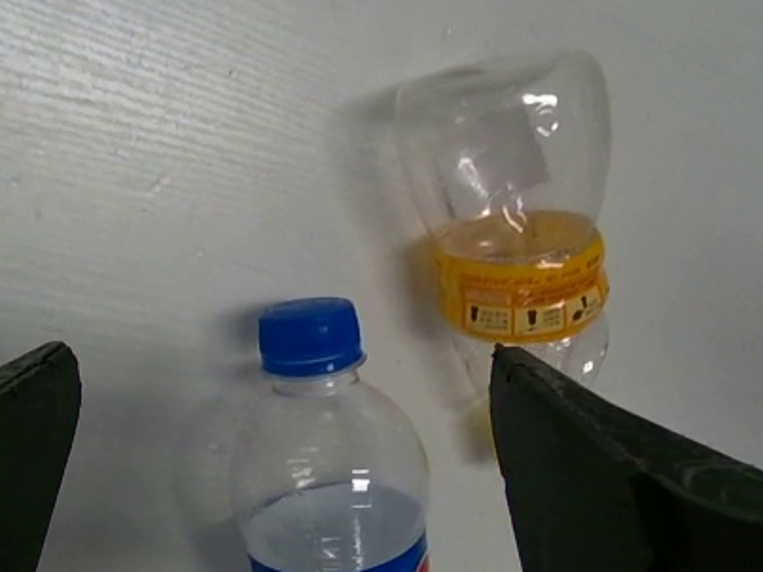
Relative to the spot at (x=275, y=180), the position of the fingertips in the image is lower.
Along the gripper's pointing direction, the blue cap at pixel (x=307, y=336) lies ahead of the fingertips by 1.6 inches.
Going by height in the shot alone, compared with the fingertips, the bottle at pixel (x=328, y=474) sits lower.
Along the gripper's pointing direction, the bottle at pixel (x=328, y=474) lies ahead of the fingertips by 0.4 inches.
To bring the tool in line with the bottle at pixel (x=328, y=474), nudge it right.
